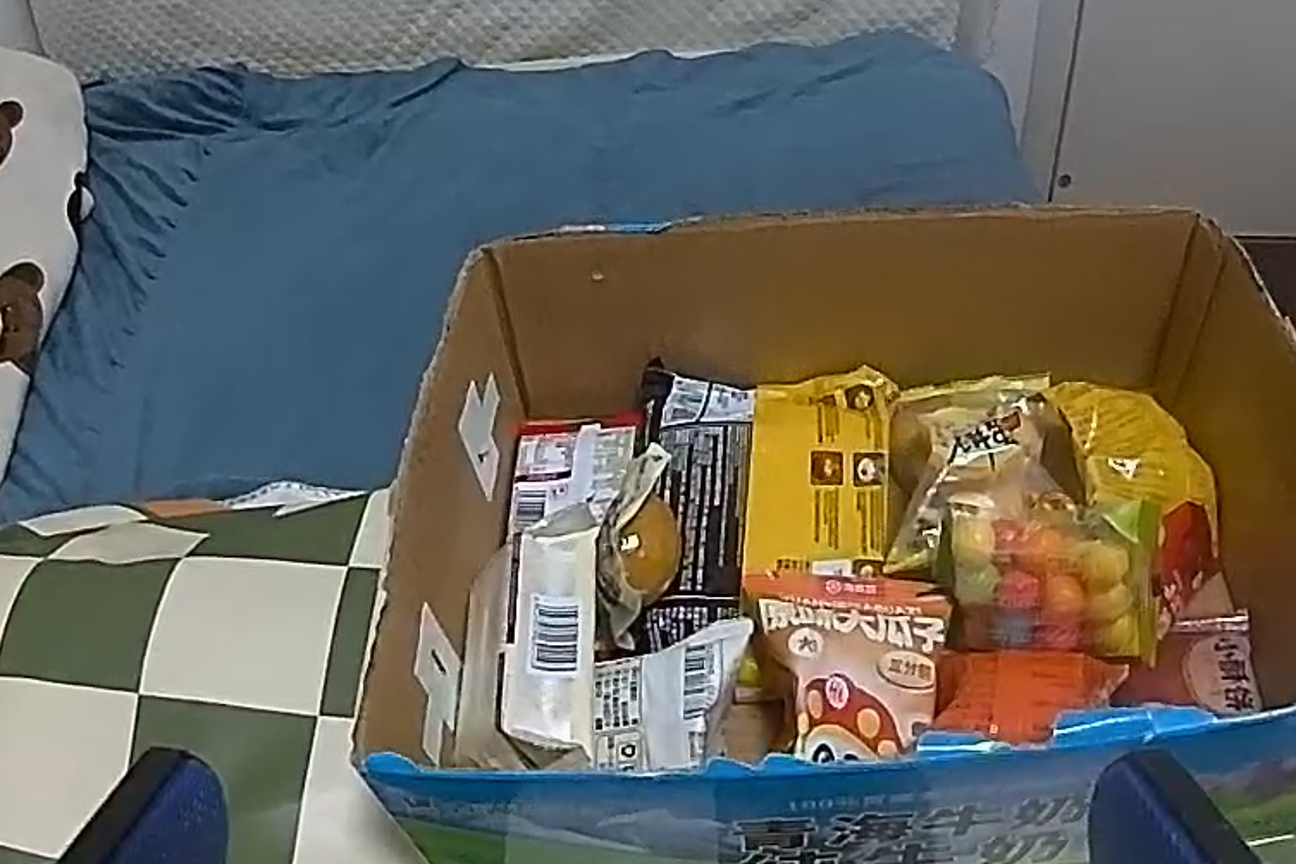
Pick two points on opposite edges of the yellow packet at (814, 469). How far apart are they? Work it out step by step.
Actual size ≈ 5.6 cm
Endpoints: (748, 469), (888, 470)
Apparent size = sqrt((888 - 748)^2 + (470 - 469)^2) = 140 px
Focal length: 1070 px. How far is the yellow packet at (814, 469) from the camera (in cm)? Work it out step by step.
Distance = focal length * actual size / apparent size = 1070 * 5.6 / 140 = 42.8 cm
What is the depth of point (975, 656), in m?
0.357
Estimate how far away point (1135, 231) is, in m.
0.420
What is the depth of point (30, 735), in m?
0.368
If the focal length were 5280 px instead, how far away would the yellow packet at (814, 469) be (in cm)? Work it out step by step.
Distance = focal length * actual size / apparent size = 5280 * 5.6 / 140 = 211.2 cm
